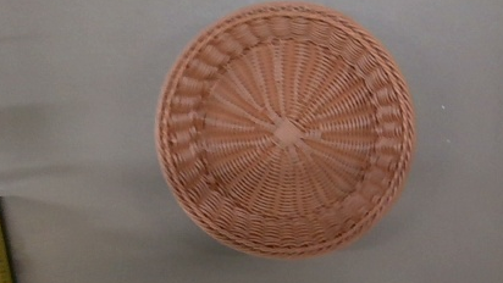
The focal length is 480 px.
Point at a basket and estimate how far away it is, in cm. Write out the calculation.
Position in the image: (286, 131)
Edges: (194, 39), (376, 221)
Size in pixels = √((376 − 194)² + (221 − 39)²) = 257 px
True size ≈ 29.2 cm
Depth = focal length × true size / size in pixels = 480 × 29.2 / 257 = 54.5 cm
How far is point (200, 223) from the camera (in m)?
0.55
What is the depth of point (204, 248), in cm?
62.1
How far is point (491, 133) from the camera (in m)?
0.59
